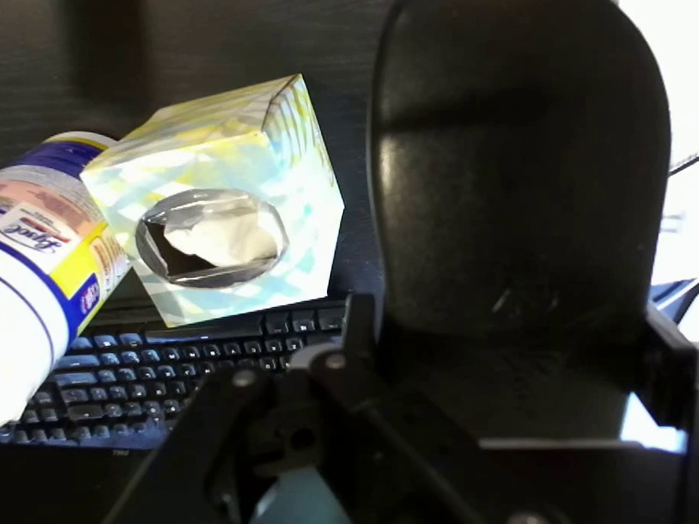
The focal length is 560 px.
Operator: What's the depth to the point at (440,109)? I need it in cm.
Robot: Roughly 12.4 cm from the viewpoint.
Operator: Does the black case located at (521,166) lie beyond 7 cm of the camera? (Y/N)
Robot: Y.
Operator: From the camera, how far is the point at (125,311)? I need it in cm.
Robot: Somewhere near 51.8 cm.
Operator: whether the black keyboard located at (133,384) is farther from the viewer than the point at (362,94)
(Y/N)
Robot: Y.
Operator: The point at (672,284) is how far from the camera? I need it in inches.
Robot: Close to 19.1 in.
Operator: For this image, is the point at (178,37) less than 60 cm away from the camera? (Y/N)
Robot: Y.
